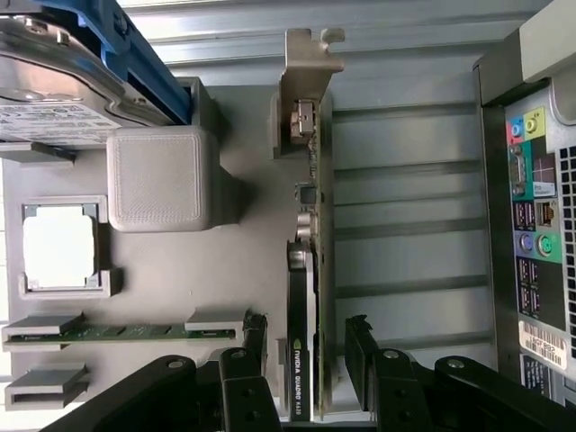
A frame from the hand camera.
Which is farther from the spot the photo was taken from, the spot at (375, 70) or the gpu at pixel (308, 233)? Tell me briefly.
=> The farther one is the spot at (375, 70).
i need the depth for the spot at (521, 255)
Tell me briefly.
=> Its depth is about 21.9cm.
From this vantage point, how far off is the spot at (418, 371)? Tell me briefly.
=> That's 10.2cm.
